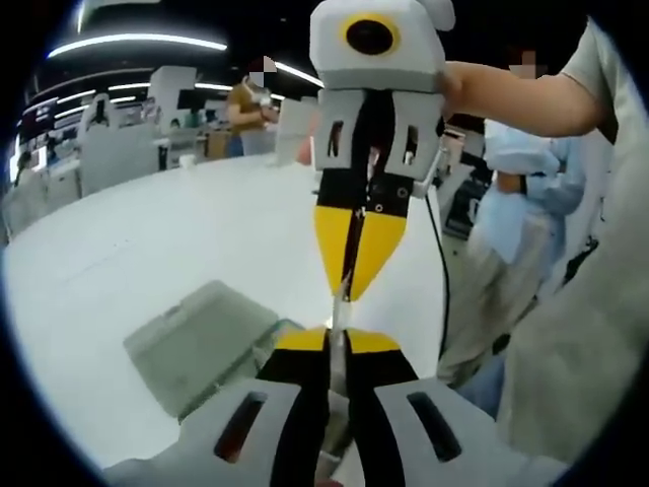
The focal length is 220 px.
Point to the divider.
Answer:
[338, 316]

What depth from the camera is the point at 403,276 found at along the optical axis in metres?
0.398

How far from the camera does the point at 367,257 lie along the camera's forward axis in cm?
10.4

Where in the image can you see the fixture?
(198, 340)

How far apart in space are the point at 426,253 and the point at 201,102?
4.104 metres

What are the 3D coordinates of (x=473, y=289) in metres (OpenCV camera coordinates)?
(0.538, 0.209, 0.692)

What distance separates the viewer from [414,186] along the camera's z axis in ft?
0.345

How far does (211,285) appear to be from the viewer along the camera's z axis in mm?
251

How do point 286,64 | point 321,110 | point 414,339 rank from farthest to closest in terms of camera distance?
point 286,64
point 414,339
point 321,110

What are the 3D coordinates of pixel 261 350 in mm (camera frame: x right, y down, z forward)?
(-66, 103, 166)

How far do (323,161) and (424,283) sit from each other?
0.352 metres

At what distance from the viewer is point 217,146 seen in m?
3.304

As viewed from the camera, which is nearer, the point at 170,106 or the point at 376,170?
the point at 376,170

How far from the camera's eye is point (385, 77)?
0.322 feet

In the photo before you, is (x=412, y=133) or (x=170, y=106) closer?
(x=412, y=133)

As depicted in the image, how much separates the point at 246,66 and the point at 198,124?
75.47 inches

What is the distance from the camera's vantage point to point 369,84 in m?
0.108

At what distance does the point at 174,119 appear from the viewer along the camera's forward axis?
259.7 centimetres

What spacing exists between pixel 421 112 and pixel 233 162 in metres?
1.181
